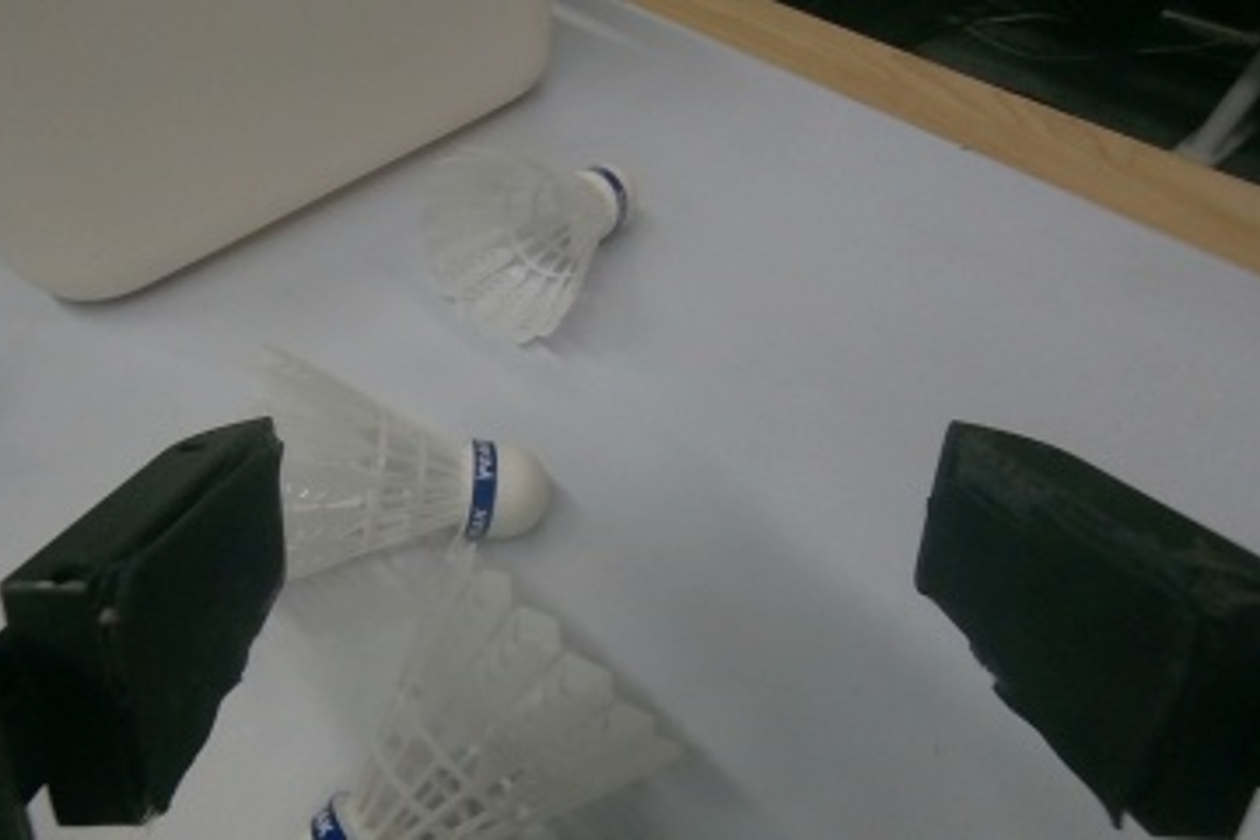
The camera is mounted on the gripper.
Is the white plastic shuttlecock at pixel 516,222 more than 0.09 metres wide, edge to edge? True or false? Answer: False
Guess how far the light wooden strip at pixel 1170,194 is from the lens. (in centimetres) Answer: 33.1 centimetres
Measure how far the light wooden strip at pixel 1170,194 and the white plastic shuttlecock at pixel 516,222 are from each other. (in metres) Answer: 0.293 metres
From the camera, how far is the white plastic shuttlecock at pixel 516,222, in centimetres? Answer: 27.7 centimetres
